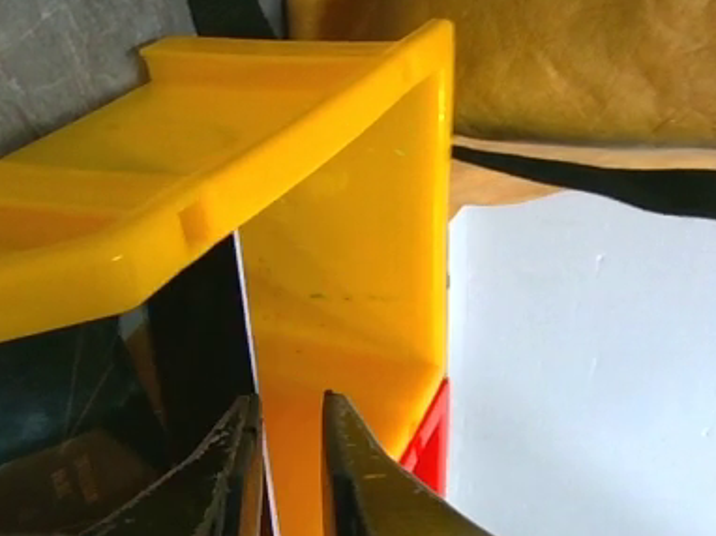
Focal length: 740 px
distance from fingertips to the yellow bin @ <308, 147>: 2in
